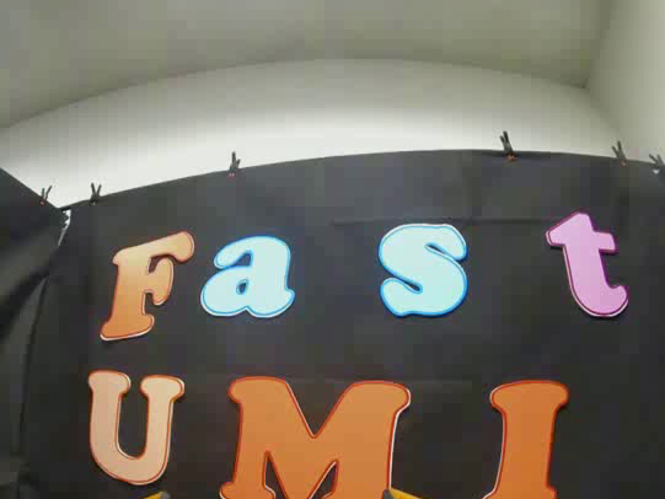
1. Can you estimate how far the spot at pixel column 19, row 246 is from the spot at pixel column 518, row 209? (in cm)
Best guess: 161.1 cm.
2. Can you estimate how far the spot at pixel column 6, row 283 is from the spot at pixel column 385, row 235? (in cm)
Best guess: 123.6 cm.
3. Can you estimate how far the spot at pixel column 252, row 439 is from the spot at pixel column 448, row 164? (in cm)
Best guess: 91.8 cm.
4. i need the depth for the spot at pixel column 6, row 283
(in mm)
1056 mm or so.
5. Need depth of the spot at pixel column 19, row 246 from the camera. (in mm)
Around 1174 mm.
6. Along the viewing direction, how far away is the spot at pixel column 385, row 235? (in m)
Roughly 0.956 m.
